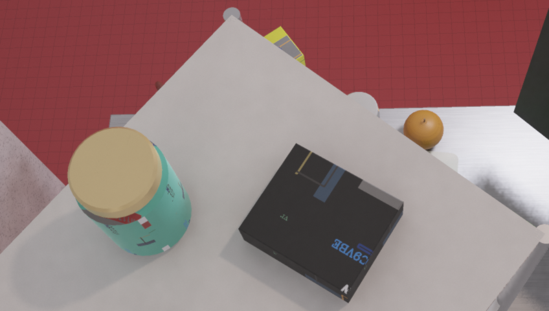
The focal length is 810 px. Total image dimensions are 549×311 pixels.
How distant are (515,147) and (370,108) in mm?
268

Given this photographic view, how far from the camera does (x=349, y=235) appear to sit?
55.8 cm

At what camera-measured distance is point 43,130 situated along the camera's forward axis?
2.09m

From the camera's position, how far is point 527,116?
1135 mm

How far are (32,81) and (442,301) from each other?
5.876 ft

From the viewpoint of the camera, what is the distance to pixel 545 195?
4.029ft

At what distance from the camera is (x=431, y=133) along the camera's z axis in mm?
1234

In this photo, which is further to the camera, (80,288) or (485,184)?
(485,184)

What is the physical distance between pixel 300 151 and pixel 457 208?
0.12m

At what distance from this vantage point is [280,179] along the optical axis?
1.903 feet

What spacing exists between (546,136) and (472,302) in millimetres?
639

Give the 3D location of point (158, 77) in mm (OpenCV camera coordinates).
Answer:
(-302, -203, 2113)

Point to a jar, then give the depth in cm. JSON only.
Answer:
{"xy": [129, 190], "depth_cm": 51.5}

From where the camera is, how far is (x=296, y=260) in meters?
0.56

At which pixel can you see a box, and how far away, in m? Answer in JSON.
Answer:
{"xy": [322, 221], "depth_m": 0.564}

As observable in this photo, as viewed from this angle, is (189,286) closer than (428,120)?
Yes

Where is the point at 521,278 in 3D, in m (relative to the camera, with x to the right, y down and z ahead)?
(0.201, 0.100, 0.659)

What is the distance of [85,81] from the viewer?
2136 mm

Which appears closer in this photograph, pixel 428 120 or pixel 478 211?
pixel 478 211
